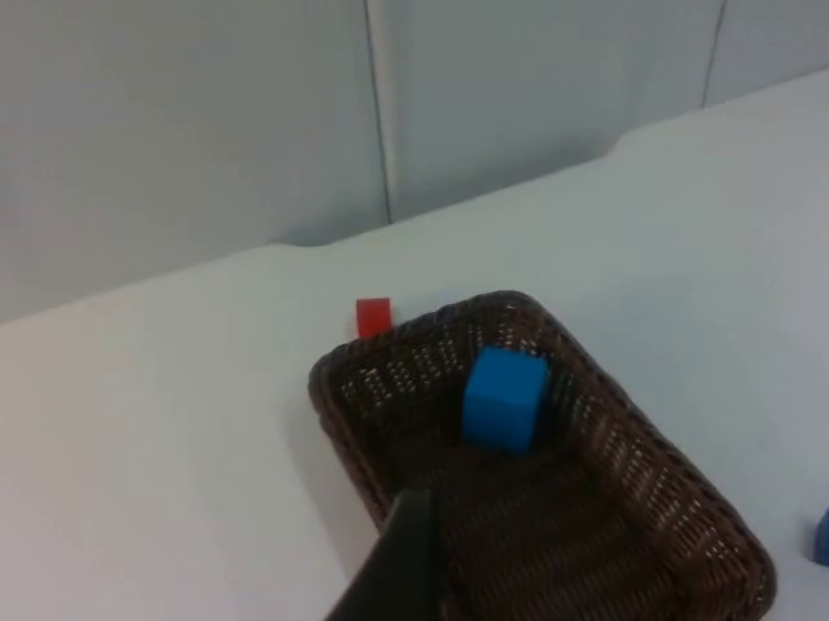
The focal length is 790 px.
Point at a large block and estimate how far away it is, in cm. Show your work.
Pixel: (504, 397)
Edge pixels: (489, 446), (517, 352)
Size in the image = √((517 − 489)² + (446 − 352)²) = 98 px
Real size ≈ 7.2 cm
Distance = focal length × real size / size in the image = 790 × 7.2 / 98 = 58.0 cm
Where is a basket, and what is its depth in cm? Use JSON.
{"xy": [340, 414], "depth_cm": 53.7}
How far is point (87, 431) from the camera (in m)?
0.626
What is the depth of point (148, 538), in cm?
55.2
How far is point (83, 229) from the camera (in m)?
0.698
